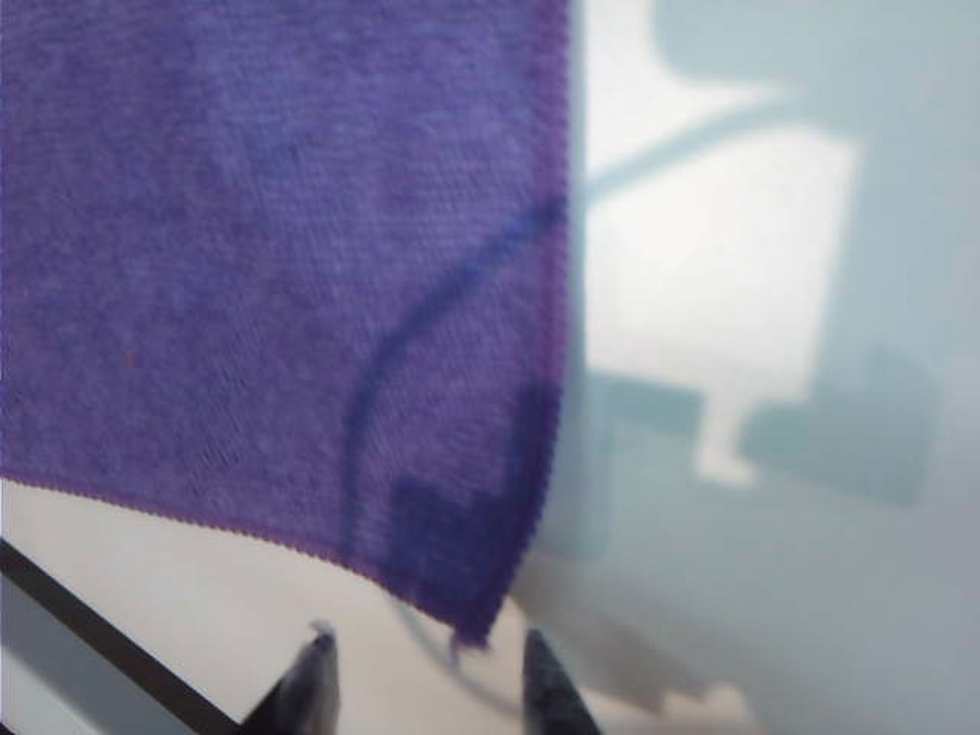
Q: how far is the cloth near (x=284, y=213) in front of gripper along the direction its pointing
Give it in cm.
A: 5.5 centimeters.
Q: Measure the sideways offset of the cloth from the jaws. Give it in cm.
A: Left 3.0 centimeters.
